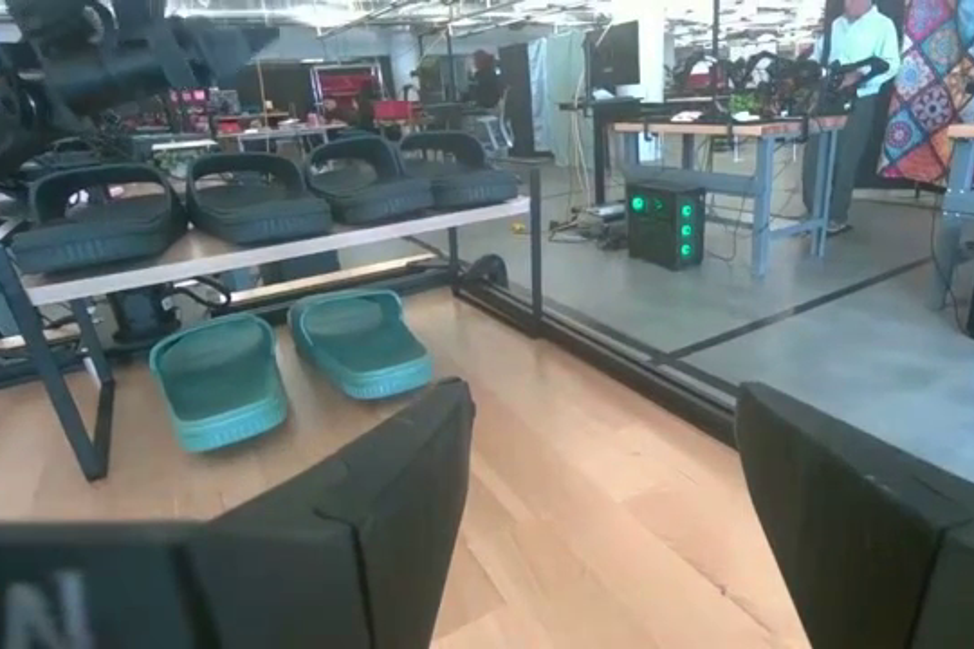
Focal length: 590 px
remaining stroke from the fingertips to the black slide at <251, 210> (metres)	0.371
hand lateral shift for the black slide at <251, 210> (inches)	9.9 left
